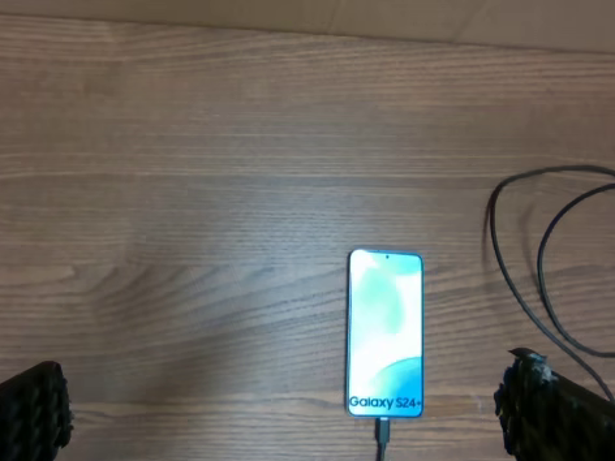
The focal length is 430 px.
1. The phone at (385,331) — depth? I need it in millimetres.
About 412 mm
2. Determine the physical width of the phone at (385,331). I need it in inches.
About 2.9 in
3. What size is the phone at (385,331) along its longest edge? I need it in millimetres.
About 157 mm
